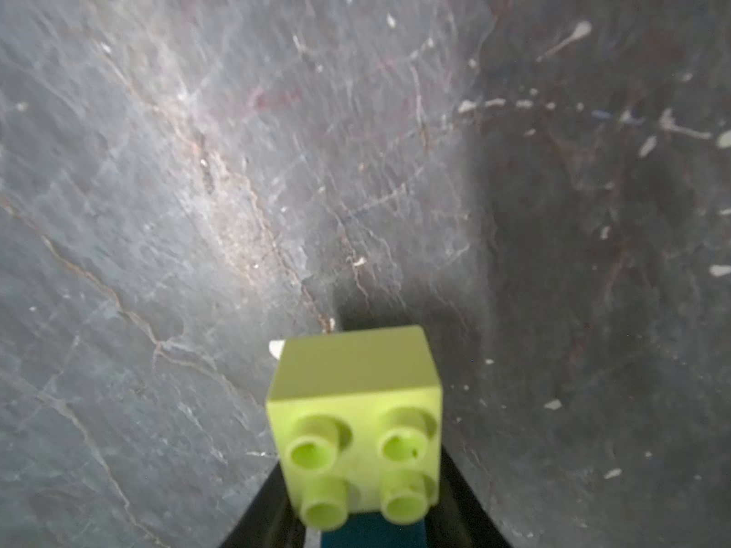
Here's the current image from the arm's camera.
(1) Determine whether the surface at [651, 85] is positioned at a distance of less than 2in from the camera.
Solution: No.
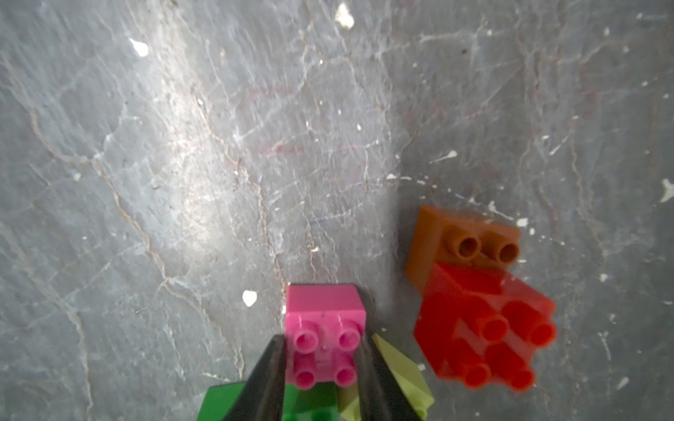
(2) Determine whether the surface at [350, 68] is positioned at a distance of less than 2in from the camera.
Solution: No.
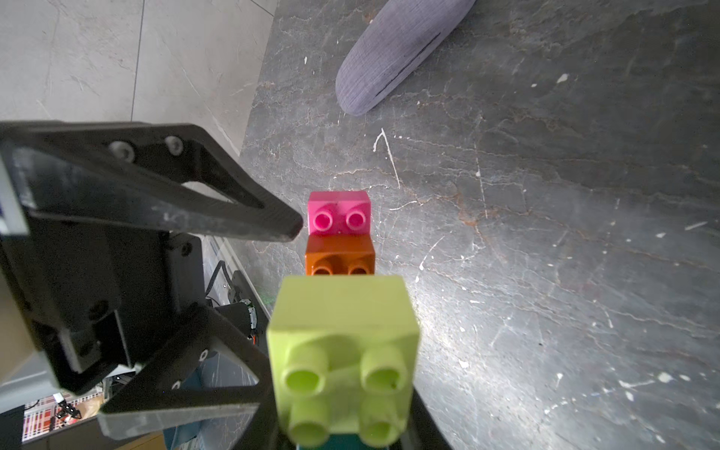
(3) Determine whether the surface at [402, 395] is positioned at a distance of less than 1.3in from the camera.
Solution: No.
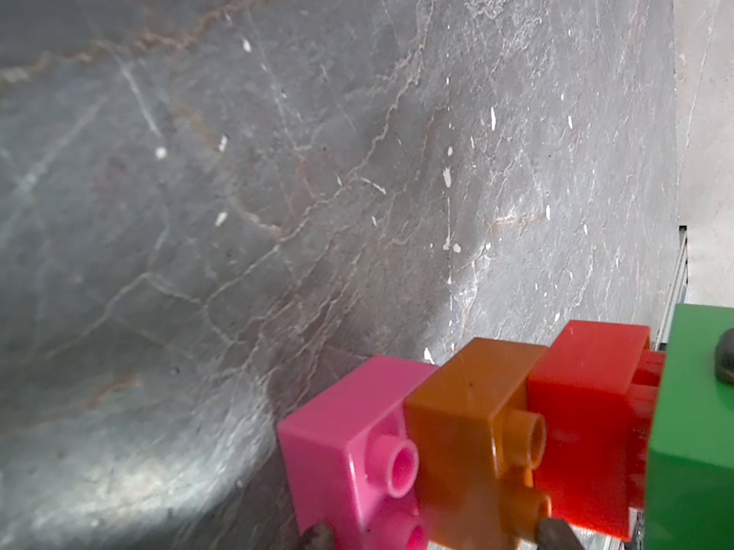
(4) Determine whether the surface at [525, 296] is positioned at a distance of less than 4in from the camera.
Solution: No.
